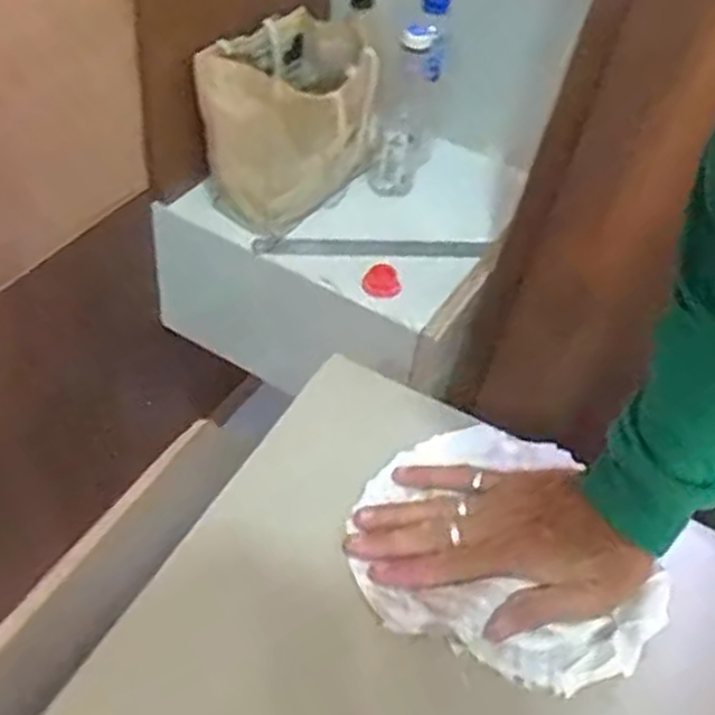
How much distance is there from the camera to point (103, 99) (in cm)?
80.3

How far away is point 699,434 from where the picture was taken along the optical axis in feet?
1.48

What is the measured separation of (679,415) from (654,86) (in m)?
0.35

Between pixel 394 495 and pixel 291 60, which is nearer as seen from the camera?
pixel 394 495

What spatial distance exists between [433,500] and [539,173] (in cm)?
39.3

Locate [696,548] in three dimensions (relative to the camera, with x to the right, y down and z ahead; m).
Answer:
(0.215, 0.122, 0.531)

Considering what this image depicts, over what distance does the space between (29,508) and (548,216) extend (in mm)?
743

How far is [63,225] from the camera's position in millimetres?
827

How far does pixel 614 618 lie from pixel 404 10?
31.20 inches

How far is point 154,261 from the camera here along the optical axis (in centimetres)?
97.9

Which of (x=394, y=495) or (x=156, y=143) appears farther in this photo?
(x=156, y=143)

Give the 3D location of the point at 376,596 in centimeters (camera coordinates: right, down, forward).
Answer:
(1.1, 13.8, 46.7)

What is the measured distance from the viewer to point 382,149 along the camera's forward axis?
96.0cm

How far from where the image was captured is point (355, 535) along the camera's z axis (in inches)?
19.32

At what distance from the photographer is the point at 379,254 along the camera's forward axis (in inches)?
35.26

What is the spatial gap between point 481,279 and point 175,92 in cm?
39.2

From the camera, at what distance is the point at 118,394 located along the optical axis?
108.7 cm

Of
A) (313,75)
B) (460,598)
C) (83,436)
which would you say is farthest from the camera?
(83,436)

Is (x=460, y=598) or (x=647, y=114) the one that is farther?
(x=647, y=114)

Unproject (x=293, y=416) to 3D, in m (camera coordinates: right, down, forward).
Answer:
(-0.044, 0.041, 0.558)

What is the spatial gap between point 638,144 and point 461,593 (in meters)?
0.44

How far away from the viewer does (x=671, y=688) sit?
44.8 centimetres

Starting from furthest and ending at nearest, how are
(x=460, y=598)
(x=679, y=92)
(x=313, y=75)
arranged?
(x=313, y=75) → (x=679, y=92) → (x=460, y=598)
